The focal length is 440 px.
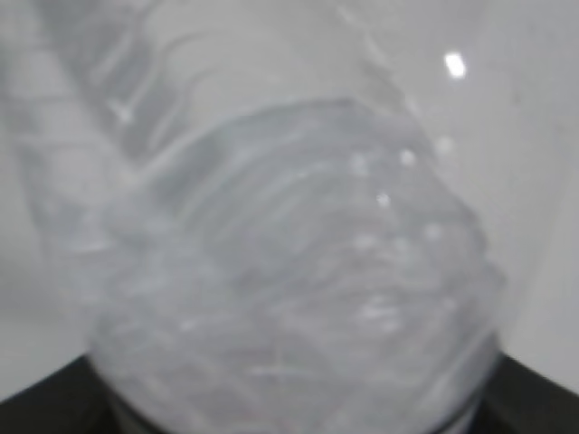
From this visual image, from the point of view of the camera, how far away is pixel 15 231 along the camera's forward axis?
22.3 cm

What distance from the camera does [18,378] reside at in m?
0.196

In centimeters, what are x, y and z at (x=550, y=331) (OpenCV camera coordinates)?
(15.5, 7.8, 26.8)

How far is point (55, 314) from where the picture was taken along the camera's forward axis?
222 mm

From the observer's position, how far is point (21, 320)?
208mm

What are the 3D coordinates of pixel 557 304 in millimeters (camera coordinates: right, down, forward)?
(163, 63, 273)

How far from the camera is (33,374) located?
0.202 m

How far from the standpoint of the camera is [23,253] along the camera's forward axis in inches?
8.73

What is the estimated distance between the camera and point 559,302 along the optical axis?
10.78 inches

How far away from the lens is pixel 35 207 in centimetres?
23.2

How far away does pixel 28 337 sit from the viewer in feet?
0.679
